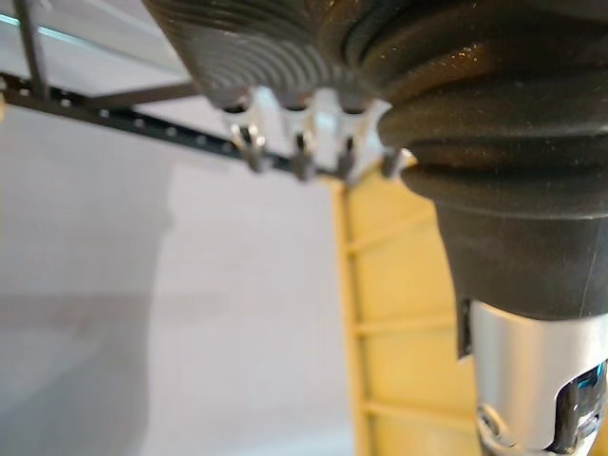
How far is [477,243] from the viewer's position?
66mm

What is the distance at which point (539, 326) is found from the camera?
65 mm

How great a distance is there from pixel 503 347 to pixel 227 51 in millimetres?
107

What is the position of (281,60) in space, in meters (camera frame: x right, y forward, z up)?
(-0.009, 0.082, 0.051)

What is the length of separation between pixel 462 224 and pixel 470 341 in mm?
39

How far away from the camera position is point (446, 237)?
0.074 m

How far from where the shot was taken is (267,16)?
72 millimetres

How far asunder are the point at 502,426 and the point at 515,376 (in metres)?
0.020

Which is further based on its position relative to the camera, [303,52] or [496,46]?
[303,52]

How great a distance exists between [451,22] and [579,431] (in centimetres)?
10.3

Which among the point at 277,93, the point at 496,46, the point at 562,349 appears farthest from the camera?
the point at 277,93

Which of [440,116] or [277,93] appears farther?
[277,93]

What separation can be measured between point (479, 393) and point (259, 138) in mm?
133

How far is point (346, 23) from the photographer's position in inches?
2.40

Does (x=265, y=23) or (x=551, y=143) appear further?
(x=265, y=23)

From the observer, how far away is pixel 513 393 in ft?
0.245

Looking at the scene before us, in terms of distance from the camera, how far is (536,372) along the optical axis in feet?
0.228

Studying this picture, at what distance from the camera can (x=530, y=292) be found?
6.3 centimetres

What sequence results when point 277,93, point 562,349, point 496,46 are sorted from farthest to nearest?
point 277,93, point 562,349, point 496,46

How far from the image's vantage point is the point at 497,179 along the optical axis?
5.4 centimetres

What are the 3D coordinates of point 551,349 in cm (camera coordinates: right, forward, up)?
(5.4, 6.6, -2.5)

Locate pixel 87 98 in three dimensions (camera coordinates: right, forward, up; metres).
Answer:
(-0.381, 0.482, 0.236)
